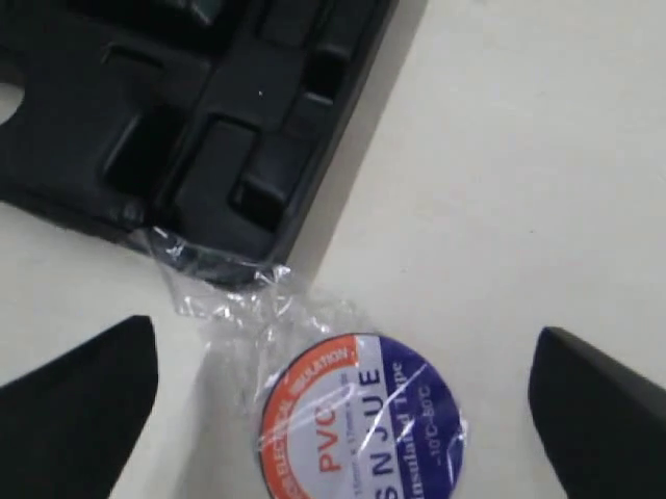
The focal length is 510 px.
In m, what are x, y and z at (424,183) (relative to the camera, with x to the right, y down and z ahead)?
(0.032, -0.016, 0.179)

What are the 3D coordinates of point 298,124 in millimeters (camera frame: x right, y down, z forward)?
(-11, -32, 158)

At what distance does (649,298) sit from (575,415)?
8.4cm

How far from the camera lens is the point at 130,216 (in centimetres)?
13.7

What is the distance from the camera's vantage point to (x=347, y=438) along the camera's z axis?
0.441 feet

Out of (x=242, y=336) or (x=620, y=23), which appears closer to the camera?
(x=242, y=336)

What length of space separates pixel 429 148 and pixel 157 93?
93mm

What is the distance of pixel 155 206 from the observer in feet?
0.48

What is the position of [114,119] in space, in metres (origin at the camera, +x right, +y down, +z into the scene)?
(-0.063, -0.031, 0.149)

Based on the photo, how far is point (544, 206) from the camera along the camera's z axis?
17.6 centimetres

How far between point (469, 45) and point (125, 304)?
0.510 feet

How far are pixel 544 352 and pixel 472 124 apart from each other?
0.10m

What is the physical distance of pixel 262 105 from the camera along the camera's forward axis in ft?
0.53

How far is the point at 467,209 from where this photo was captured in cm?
17.6

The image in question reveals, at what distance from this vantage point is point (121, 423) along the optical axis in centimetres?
10.3

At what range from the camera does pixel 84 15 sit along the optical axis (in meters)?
0.17

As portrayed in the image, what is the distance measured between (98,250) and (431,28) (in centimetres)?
14.7

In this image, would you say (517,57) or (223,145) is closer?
(223,145)

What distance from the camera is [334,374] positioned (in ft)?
0.46

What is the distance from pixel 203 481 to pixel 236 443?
0.042ft

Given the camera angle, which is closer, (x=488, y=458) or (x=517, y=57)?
(x=488, y=458)
